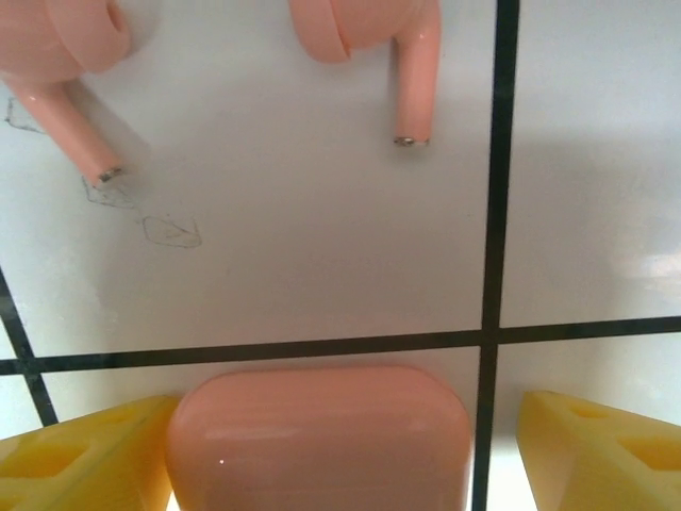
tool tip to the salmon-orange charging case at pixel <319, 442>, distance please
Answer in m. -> 0.018 m.
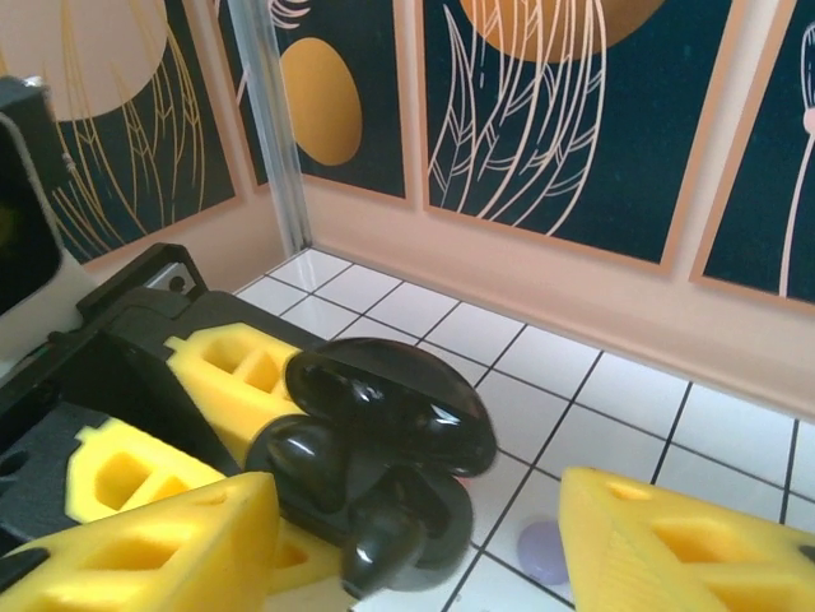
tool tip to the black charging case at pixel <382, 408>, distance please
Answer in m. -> 0.018 m.
